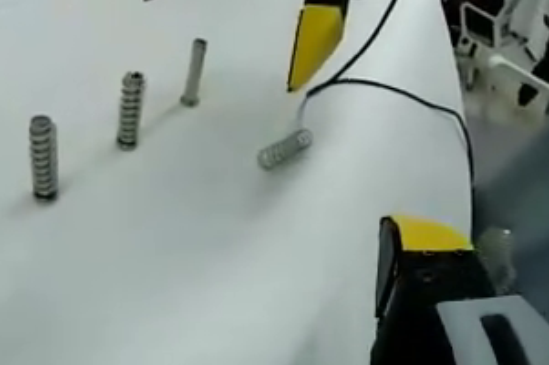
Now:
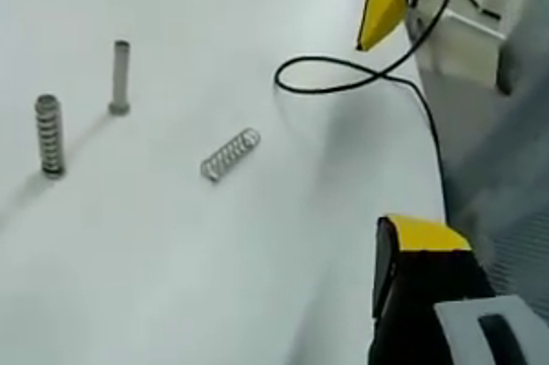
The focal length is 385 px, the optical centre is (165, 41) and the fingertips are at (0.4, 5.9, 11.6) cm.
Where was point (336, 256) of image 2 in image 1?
[353, 260]
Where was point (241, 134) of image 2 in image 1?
[297, 133]
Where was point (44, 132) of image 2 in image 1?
[126, 104]
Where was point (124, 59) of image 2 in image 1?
[201, 56]
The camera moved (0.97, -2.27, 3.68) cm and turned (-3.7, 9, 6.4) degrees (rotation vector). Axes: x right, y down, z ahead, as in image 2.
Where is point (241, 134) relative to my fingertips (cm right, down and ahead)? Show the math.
In image 1: (297, 133)
Lens distortion: small
With the camera's turn undone = (297, 133) rotated by (3.7, -9, -6.4) degrees = (239, 93)
Shift in y = 93 - 134 = -41 px
Pixels from centre = 93 - 41 = 52 px
Depth = (focal length · move down - pixels from centre · move ahead) / shift = (385 · (-2.27) - 52 · 3.68) / (-41) = (-873.95 - 191.36) / (-41) = -1065.31 / (-41) = 26.0 cm
Right of the camera ≈ 5.3 cm
Down from the camera ≈ 6.4 cm
Offset = (right, down, depth) - fingertips = (5.3, 6.4, 26.0) - (0.4, 5.9, 11.6) = (4.9, 0.5, 14.4) cm
Would the fingertips close on that exact spot? no
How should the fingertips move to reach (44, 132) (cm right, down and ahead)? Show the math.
In image 1: (126, 104)
Lens distortion: too large to triangulate
Depth ≈ 20.9 cm
Right of the camera ≈ -6.9 cm
Down from the camera ≈ 5.2 cm
Offset = (right, down, depth) - fingertips = (-6.9, 5.2, 20.9) - (0.4, 5.9, 11.6) = (-7.3, -0.7, 9.3) cm
Would the fingertips close on that exact spot? no
